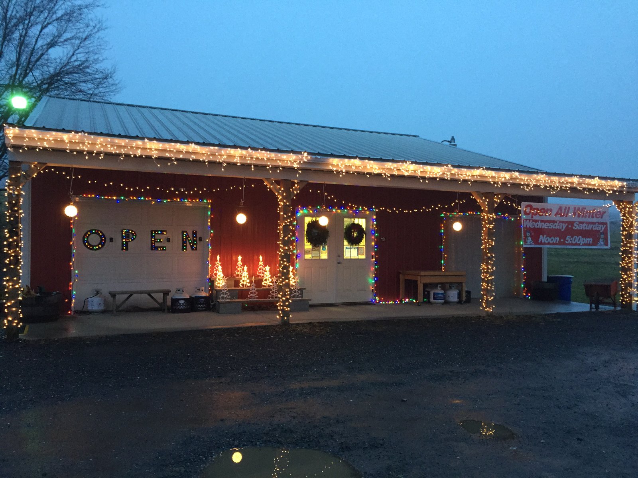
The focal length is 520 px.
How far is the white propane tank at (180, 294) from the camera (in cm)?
1049.2
